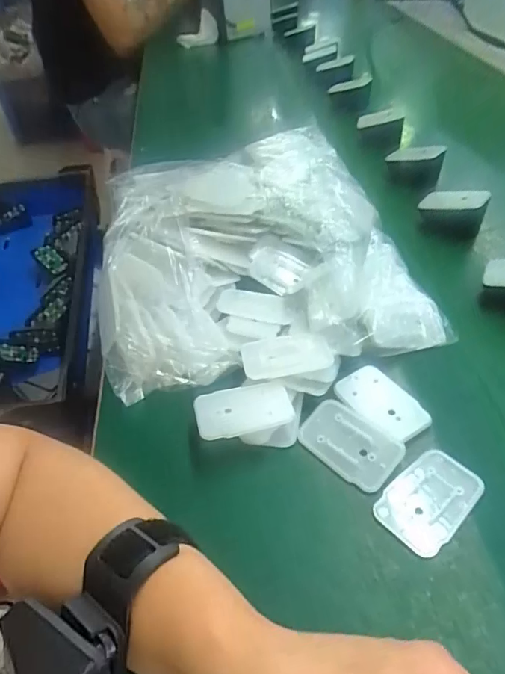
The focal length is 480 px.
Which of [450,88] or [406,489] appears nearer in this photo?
[406,489]

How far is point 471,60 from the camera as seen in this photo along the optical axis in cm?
99.4

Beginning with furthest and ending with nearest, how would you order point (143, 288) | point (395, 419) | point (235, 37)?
1. point (235, 37)
2. point (143, 288)
3. point (395, 419)

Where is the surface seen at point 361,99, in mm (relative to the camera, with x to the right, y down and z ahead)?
(179, -388, 783)

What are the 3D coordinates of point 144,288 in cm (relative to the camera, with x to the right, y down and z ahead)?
(-9.1, -4.1, 40.5)

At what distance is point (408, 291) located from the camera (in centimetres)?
41.3

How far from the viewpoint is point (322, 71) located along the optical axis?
0.824 meters

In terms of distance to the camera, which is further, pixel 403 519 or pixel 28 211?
pixel 28 211

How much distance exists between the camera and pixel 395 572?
281 millimetres

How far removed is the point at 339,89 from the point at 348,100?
1.58 inches

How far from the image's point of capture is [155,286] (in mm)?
405

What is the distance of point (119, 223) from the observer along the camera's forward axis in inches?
19.24

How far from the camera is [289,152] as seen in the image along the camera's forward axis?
0.511 metres

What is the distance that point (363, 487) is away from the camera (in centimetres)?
31.7

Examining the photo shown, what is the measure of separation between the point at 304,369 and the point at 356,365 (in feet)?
0.140

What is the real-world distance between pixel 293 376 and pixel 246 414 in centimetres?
5.0

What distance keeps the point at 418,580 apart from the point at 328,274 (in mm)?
238

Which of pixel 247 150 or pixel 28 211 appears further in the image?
pixel 28 211

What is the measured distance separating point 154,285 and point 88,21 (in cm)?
67.4

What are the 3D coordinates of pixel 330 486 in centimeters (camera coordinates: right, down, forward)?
(5.2, 10.0, 31.9)

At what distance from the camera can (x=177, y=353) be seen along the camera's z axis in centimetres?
37.7

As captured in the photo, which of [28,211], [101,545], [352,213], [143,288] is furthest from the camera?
[28,211]

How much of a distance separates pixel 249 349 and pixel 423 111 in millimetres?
1152
